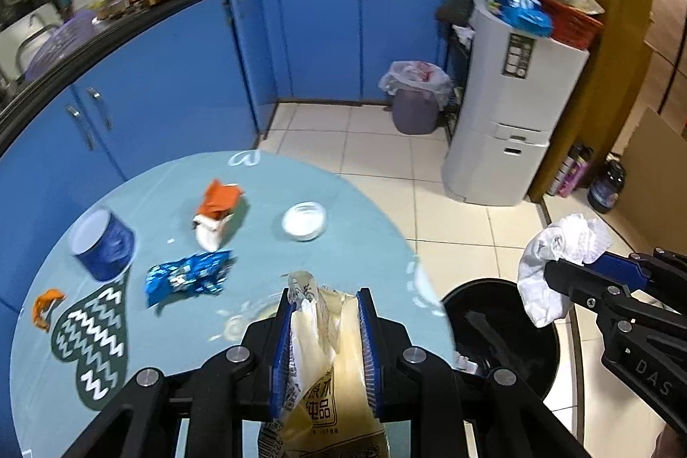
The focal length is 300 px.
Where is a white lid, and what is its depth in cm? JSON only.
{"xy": [304, 220], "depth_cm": 28.9}
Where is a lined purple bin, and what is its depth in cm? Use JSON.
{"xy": [417, 97], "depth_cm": 116.9}
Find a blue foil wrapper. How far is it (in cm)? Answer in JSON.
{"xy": [186, 278], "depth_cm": 24.6}
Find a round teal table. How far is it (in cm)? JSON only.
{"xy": [366, 227], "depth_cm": 29.1}
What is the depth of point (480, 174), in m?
0.96
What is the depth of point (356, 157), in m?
1.26
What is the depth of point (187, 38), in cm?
66.7
